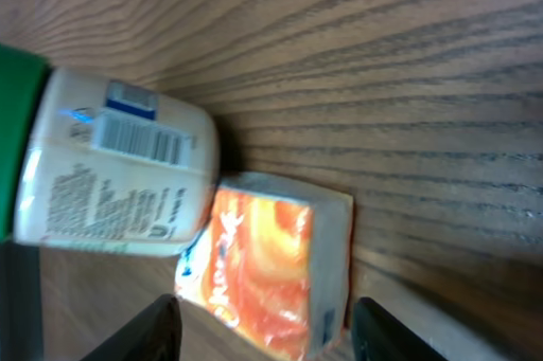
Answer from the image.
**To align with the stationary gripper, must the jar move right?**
yes

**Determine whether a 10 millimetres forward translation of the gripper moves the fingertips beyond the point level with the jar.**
no

